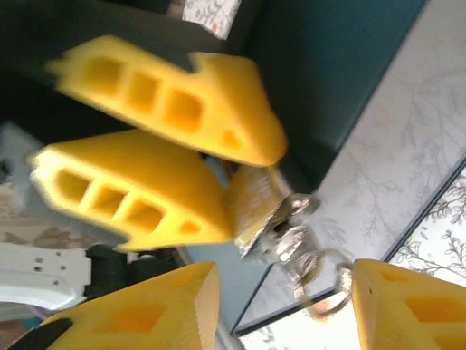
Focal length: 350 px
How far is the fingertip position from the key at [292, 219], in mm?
18 mm.
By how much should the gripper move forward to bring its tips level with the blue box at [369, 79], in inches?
1.0 in.
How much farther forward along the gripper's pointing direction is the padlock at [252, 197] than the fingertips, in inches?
0.9 in.
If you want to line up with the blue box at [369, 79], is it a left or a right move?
Right.
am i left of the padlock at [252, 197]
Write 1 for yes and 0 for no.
0
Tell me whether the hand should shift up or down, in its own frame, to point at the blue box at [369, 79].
Up.
